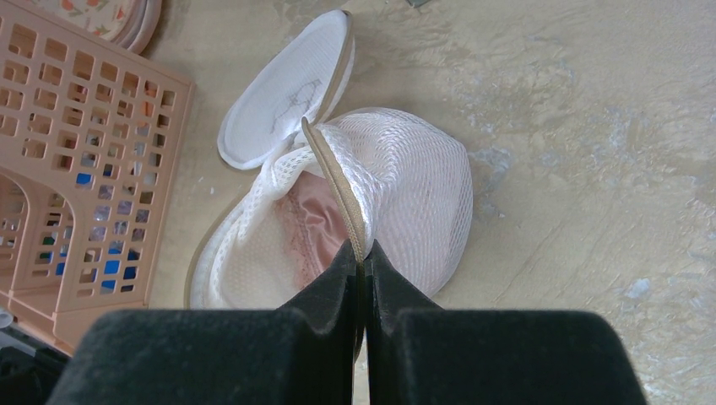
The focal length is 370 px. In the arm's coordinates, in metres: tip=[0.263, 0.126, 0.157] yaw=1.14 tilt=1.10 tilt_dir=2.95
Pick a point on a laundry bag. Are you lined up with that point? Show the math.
Laundry bag: at (406, 194)
Going straight down, the gripper lands at: (443, 253)
Gap right in the picture ~ 0.011 m, ignoring height (the point only appears left of the landing spot because of the viewpoint)
Gap up in the picture ~ 0.025 m
Picture right, in the arm's axes = (cos(yaw), sin(yaw)) = (cos(1.14), sin(1.14)) = (0.418, 0.909)
Picture up, in the arm's axes = (-sin(yaw), cos(yaw)) = (-0.909, 0.418)
Move = gap right * picture right + gap up * picture up = 0.011 * (0.418, 0.909) + 0.025 * (-0.909, 0.418) = (-0.018, 0.020) m
New position = tip + move = (0.263, 0.126) + (-0.018, 0.020) = (0.245, 0.146) m
Length of the move = sqrt((-0.018)**2 + 0.020**2) = 0.027 m
Lined up (within 0.02 m)? 0.027 >= 0.02, so no
